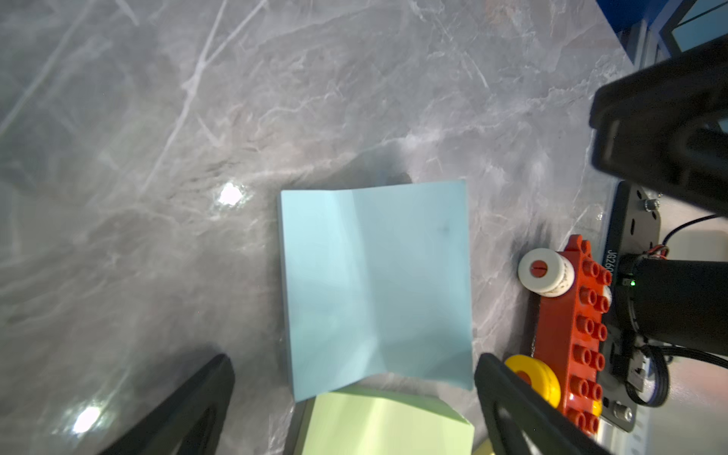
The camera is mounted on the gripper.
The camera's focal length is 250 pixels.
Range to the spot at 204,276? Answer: 9.8 cm.
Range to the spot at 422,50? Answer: 15.3 cm.
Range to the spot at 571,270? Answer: 15.4 cm.
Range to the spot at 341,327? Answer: 10.8 cm.
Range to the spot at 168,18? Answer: 9.9 cm.
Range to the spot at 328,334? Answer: 10.6 cm.
